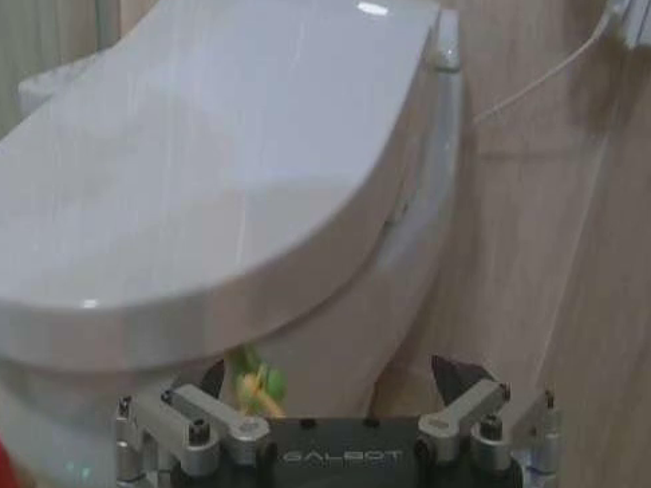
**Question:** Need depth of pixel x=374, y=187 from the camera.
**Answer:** 38.1 cm

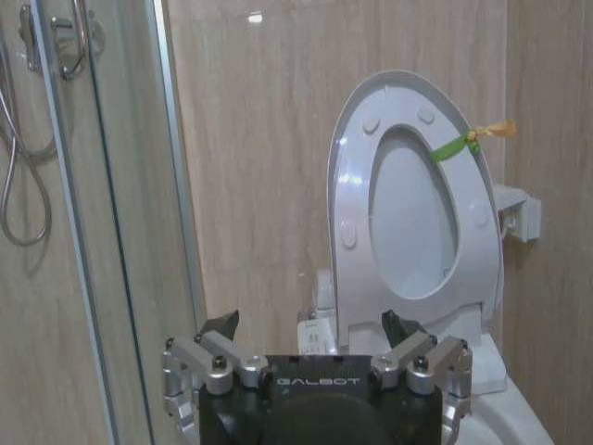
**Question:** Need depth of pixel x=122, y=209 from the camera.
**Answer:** 66.9 cm

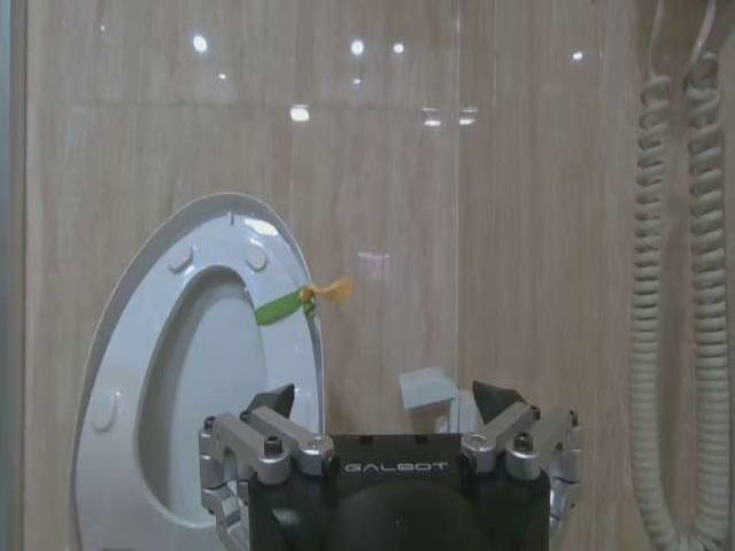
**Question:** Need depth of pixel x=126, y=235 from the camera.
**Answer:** 89.5 cm

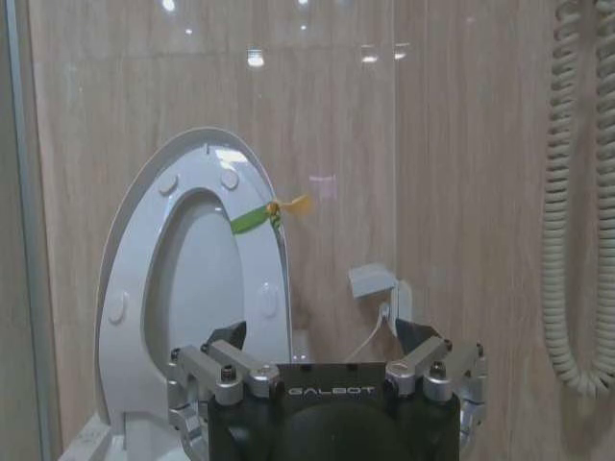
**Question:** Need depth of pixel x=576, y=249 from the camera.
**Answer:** 28.6 cm

